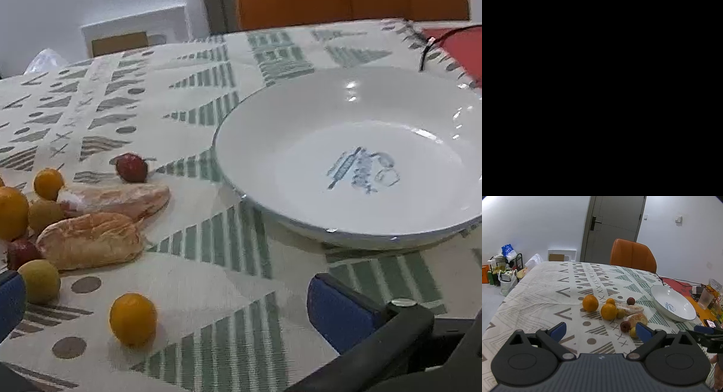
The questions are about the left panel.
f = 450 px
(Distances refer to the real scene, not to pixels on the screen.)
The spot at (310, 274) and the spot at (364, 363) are one hundred sixty-seven millimetres apart.
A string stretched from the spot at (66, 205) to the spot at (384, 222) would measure two hundred eleven millimetres.
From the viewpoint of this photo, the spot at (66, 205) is two hundred ninety-five millimetres away.
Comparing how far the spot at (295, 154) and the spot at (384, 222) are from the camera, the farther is the spot at (295, 154).
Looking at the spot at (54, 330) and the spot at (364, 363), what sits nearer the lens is the spot at (364, 363).
